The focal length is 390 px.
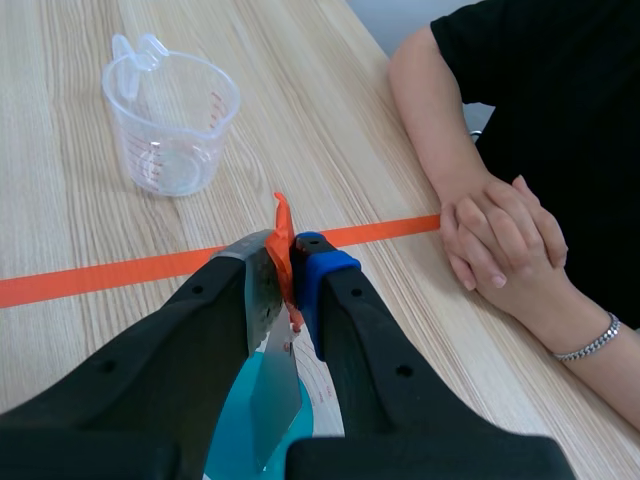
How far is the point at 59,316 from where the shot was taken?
24.9 cm

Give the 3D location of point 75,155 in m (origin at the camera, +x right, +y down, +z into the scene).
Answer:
(-0.207, -0.068, 0.321)

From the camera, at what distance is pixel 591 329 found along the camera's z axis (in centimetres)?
35.9

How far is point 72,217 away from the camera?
0.290 metres

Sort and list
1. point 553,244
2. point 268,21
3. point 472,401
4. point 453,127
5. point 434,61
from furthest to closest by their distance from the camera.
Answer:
point 268,21
point 434,61
point 453,127
point 553,244
point 472,401

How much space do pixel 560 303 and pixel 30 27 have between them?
1.907ft

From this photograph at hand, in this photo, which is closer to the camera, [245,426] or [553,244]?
[245,426]

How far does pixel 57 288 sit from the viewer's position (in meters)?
0.258

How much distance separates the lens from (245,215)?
350mm

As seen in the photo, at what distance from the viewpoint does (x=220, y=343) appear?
0.302ft

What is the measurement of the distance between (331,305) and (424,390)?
0.120 ft

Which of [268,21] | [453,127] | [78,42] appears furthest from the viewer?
[268,21]

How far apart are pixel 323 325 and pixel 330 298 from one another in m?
0.013

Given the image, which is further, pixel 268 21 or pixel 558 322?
pixel 268 21

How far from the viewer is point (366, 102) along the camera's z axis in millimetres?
536

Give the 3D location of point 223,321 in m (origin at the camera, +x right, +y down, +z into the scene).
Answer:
(-0.024, 0.020, 0.092)

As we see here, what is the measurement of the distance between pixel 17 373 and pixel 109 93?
0.182 m

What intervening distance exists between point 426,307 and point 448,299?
3.1cm

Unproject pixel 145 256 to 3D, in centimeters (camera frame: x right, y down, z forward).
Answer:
(-13.5, 1.4, 29.3)

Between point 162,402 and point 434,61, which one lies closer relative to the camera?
point 162,402

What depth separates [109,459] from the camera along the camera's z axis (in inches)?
1.64

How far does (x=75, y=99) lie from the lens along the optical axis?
354 mm

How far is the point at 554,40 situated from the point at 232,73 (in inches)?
15.07
